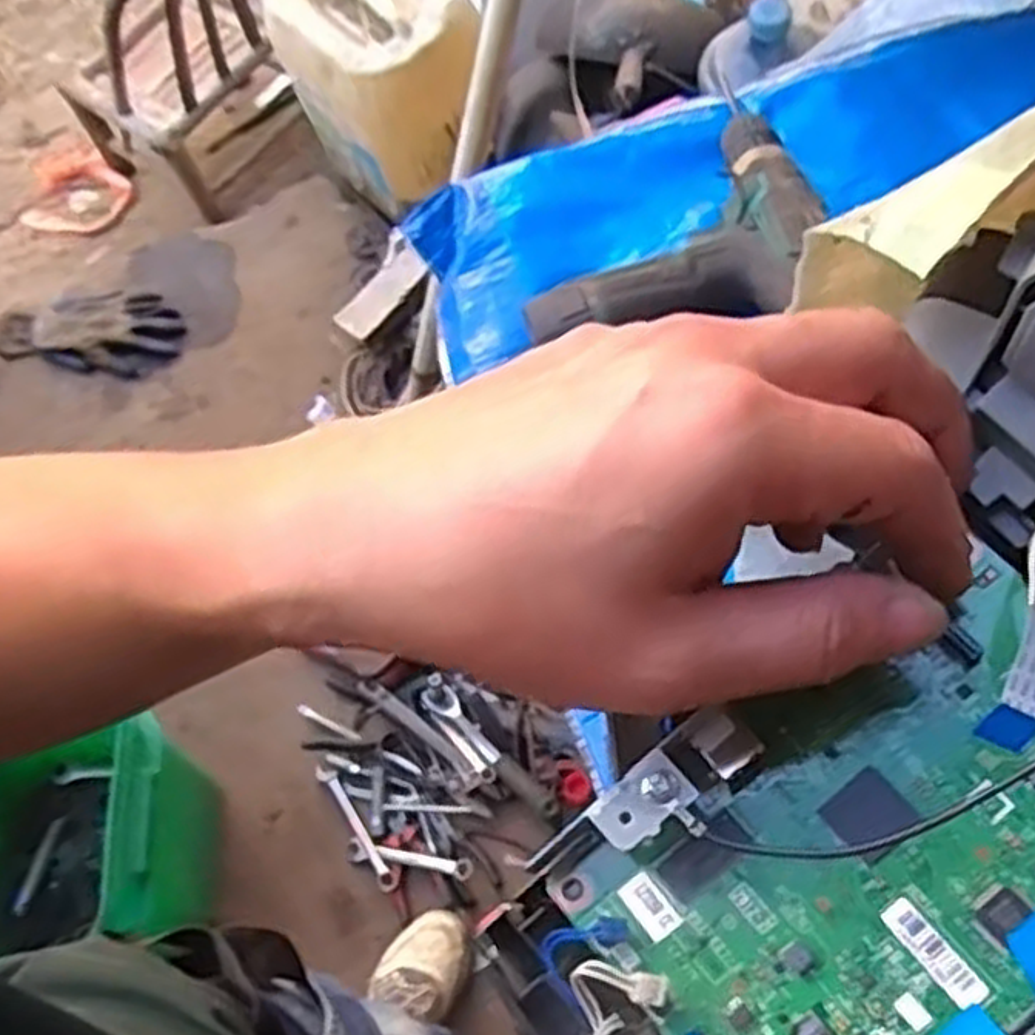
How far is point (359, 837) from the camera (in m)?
1.422
